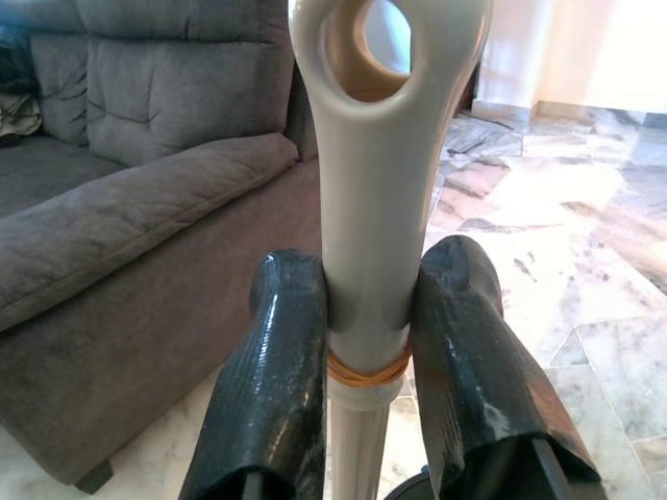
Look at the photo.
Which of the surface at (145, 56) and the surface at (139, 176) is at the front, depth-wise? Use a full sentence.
Weighing the surface at (145, 56) against the surface at (139, 176) for camera distance, the nearer is the surface at (139, 176).
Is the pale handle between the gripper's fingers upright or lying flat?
The pale handle is upright.
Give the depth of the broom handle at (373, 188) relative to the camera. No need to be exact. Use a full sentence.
Along the camera's viewing axis, the broom handle at (373, 188) is 0.07 m out.
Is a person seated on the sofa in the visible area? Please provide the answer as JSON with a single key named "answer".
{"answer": "no"}
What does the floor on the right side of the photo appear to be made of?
Polished marble or stone tiles
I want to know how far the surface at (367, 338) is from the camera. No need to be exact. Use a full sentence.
In camera coordinates, the surface at (367, 338) has a depth of 0.09 m.
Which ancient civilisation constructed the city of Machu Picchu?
The Inca civilisation
